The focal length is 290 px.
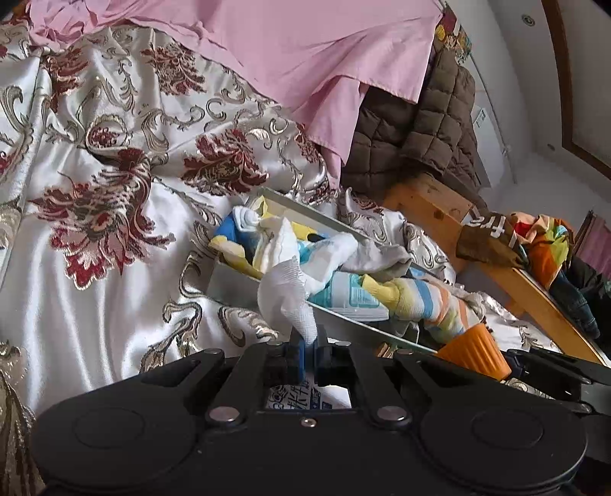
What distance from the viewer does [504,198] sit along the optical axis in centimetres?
231.5

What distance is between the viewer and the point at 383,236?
589 mm

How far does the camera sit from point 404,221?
25.21 inches

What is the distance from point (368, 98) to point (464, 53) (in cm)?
112.4

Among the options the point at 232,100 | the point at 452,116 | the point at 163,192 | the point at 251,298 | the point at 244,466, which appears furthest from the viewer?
the point at 452,116

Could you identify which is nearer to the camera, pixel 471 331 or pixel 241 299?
pixel 471 331

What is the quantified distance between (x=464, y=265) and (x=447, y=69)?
628 millimetres

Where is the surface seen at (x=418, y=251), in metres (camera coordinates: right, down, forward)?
(0.231, -0.025, 0.572)

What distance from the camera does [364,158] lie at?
76.3 cm

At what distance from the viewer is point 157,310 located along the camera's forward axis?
157 mm

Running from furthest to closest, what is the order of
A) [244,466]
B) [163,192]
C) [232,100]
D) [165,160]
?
[232,100], [165,160], [163,192], [244,466]

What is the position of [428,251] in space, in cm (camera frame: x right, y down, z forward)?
(26.2, -2.7, 59.0)

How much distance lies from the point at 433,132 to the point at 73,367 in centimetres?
84.7

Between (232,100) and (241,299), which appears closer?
(241,299)

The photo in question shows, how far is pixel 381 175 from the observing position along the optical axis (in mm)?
781

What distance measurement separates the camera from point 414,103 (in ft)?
2.348

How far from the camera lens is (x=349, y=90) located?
0.687 meters

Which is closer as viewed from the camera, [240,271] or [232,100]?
[240,271]

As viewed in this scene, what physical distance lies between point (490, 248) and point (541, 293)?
0.165m

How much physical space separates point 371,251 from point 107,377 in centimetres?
29.0

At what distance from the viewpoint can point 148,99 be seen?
0.325 meters

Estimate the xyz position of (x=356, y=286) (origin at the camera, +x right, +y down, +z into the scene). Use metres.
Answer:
(0.041, 0.020, 0.244)

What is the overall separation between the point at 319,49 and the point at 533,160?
2.692m
